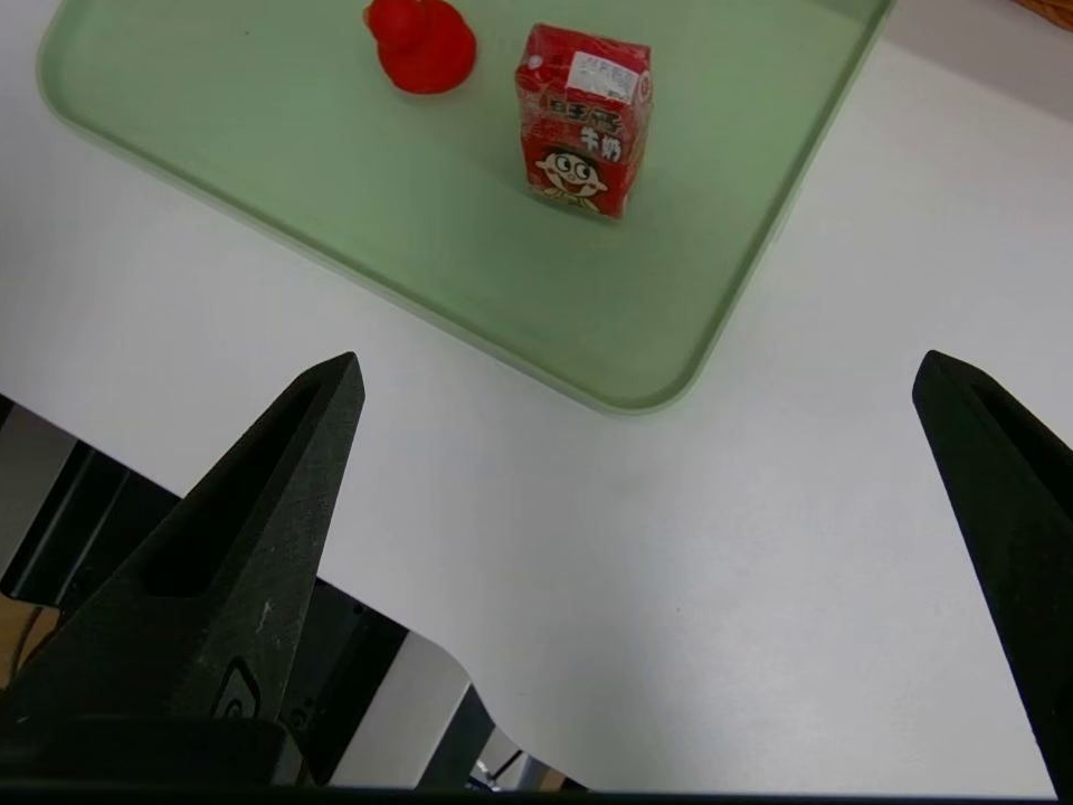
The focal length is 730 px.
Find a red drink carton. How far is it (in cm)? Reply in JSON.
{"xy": [585, 79], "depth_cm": 26.8}
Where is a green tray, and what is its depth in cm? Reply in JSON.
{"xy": [233, 87], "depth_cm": 37.6}
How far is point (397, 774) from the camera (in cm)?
45.0
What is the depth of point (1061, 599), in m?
0.080
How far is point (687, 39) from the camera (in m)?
0.359
